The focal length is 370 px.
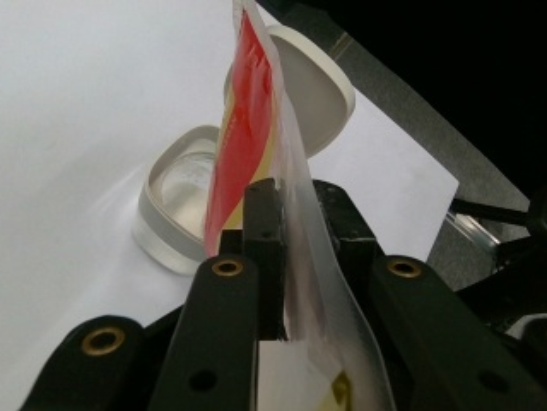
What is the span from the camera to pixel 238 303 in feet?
0.213

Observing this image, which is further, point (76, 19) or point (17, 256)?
point (76, 19)

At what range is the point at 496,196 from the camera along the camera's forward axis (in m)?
1.531

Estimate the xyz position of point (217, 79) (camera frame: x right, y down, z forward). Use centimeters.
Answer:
(-5.8, -13.0, 38.2)

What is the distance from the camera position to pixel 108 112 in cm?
32.4

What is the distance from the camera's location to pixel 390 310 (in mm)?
66

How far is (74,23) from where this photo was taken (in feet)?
1.110

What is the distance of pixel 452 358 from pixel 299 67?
171 mm

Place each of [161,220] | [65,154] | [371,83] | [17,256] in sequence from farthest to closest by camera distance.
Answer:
[371,83]
[65,154]
[17,256]
[161,220]

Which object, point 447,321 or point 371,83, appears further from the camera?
point 371,83

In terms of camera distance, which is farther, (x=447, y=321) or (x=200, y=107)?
(x=200, y=107)

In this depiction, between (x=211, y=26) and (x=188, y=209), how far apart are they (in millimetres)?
214

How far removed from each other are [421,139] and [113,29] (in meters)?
1.346

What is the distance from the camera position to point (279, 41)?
19.1 centimetres

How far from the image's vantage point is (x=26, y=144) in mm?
286

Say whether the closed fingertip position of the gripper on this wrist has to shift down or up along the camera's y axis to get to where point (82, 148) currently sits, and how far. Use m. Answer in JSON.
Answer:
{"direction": "up", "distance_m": 0.050}

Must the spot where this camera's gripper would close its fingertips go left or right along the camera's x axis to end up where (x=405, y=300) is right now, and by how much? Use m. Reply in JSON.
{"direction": "right", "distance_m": 0.019}

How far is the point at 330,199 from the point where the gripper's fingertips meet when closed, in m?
0.016

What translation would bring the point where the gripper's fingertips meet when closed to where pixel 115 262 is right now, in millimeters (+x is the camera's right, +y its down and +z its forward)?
(-128, 43, 173)

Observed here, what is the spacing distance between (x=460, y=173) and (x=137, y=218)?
1.487m

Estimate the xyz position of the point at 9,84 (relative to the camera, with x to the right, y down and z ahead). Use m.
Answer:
(-0.220, -0.100, 0.296)

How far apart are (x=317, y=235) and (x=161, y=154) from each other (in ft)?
0.524

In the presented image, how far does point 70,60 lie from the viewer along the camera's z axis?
1.066 feet

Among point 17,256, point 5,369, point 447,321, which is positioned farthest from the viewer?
point 17,256

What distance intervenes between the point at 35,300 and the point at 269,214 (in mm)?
243

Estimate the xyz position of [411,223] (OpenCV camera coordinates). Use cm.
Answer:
(15.3, 2.0, 42.3)

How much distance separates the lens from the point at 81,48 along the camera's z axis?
1.091ft
